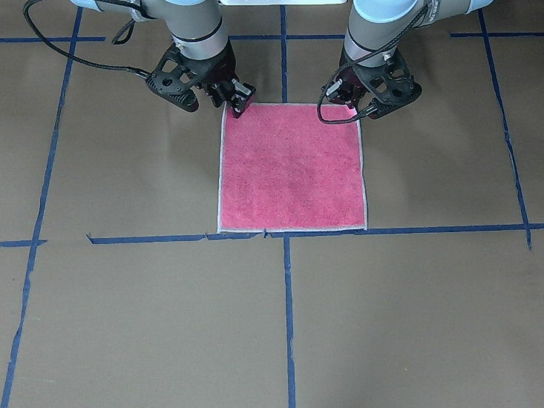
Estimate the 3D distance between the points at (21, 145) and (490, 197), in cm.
80.5
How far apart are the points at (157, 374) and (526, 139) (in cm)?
72.0
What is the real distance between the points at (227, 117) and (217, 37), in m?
0.21
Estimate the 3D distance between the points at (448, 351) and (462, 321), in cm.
5.1
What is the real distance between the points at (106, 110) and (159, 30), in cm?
18.8
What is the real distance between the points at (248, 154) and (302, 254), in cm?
19.8
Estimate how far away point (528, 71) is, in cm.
98.3
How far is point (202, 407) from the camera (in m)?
0.73
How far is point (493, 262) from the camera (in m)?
0.82
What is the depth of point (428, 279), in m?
0.81
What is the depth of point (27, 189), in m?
0.85
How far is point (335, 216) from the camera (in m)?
0.84
